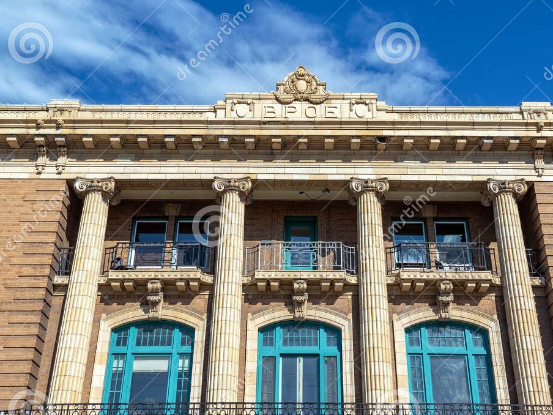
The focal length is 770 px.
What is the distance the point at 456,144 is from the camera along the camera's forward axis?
902 inches

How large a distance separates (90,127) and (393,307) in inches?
410

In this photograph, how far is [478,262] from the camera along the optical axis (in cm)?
2338

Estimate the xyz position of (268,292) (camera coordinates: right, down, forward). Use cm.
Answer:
(-23, 244, 2243)

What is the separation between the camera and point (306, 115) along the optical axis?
75.9 feet

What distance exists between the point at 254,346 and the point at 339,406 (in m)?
2.87

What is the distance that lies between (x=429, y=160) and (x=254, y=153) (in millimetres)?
5310

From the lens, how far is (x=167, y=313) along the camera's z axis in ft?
73.2

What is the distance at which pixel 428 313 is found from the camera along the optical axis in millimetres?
22122

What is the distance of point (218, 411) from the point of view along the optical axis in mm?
19746

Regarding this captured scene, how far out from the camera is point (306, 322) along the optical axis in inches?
874

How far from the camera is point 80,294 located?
21.7m

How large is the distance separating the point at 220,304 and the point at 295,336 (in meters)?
2.40

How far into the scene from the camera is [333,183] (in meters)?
23.2

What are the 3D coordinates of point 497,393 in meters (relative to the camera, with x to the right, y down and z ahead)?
(5.95, 4.99, 20.96)

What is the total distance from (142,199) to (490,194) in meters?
10.8

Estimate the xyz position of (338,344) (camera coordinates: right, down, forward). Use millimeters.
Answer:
(1753, 3826, 21910)

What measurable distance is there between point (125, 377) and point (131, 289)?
2427 mm
